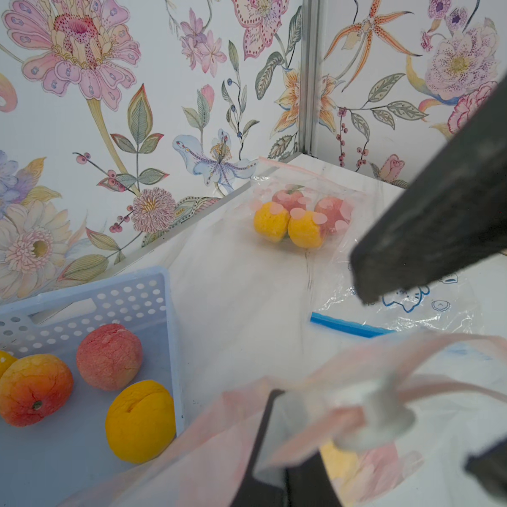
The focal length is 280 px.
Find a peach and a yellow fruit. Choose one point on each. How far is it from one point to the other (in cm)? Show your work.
Peach: at (36, 382), depth ≈ 28.6 cm
Yellow fruit: at (140, 419), depth ≈ 26.0 cm
Offset in the image plane ≈ 12.0 cm
Depth offset = 28.6 - 26.0 = 2.6 cm
Distance = sqrt(offset in the image plane^2 + depth offset^2) = sqrt(12.0^2 + 2.6^2) = 12.3 cm
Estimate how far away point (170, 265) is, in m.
0.48
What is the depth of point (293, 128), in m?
0.79
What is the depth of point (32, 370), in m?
0.29
